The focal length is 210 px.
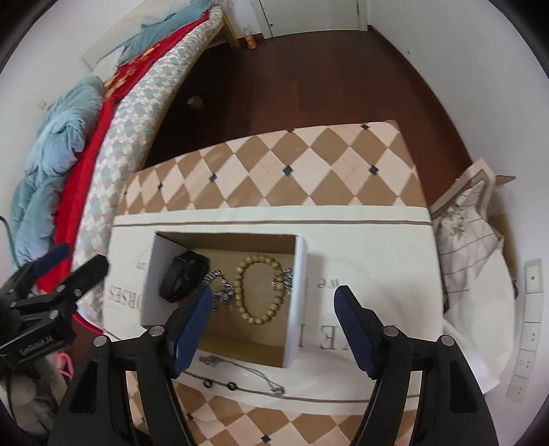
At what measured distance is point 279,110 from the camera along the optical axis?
3.033 feet

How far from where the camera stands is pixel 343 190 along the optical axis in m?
0.259

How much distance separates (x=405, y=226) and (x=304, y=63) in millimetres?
1335

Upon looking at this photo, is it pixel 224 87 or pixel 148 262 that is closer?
pixel 148 262

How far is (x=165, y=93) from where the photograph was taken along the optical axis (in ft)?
1.858

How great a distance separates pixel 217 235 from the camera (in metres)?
0.216

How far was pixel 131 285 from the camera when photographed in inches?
11.99

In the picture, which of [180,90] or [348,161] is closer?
[348,161]

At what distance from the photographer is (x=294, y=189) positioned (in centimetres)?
27.6

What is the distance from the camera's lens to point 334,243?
0.801 ft

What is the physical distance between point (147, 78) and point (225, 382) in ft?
3.165

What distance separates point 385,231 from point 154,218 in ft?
1.174

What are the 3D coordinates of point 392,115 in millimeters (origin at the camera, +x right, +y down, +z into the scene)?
(565, -557, 772)

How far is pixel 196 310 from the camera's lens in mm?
91

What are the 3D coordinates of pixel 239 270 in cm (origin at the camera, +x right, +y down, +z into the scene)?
(-4.2, 4.5, 25.6)

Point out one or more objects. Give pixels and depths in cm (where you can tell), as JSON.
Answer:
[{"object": "bed", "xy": [113, 120], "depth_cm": 47.7}, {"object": "beads", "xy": [238, 291], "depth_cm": 25.0}, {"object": "white power strip", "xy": [528, 329]}, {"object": "wooden bead bracelet", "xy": [256, 290]}, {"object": "open cardboard box", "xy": [299, 274], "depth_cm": 17.6}, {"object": "thin chain necklace", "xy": [212, 360]}]

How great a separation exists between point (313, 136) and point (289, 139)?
38 millimetres

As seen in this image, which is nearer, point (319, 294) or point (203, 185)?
point (319, 294)
